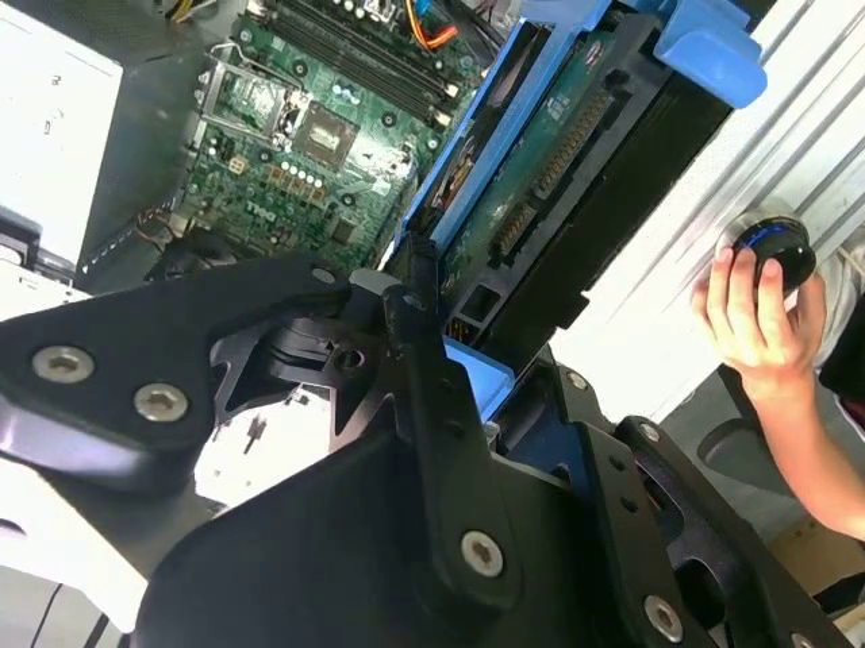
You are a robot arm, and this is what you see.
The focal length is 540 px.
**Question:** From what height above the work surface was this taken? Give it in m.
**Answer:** 0.454 metres

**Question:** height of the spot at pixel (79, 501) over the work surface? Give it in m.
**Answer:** 0.415 metres

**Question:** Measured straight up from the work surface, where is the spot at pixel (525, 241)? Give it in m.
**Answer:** 0.344 metres

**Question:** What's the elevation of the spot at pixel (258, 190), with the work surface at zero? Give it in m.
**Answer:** 0.020 metres

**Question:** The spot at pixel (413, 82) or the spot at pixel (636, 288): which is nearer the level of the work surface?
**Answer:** the spot at pixel (636, 288)

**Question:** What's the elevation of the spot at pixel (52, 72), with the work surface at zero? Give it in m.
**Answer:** 0.160 metres

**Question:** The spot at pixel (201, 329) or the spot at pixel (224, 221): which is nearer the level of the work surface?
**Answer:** the spot at pixel (224, 221)

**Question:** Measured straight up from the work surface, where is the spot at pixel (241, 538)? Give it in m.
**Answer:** 0.417 metres

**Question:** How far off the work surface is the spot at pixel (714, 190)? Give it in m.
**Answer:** 0.000 metres

